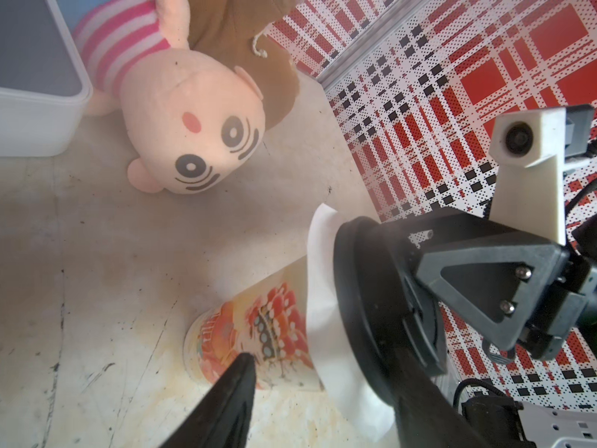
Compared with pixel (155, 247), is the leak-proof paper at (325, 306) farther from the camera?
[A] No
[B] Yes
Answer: A
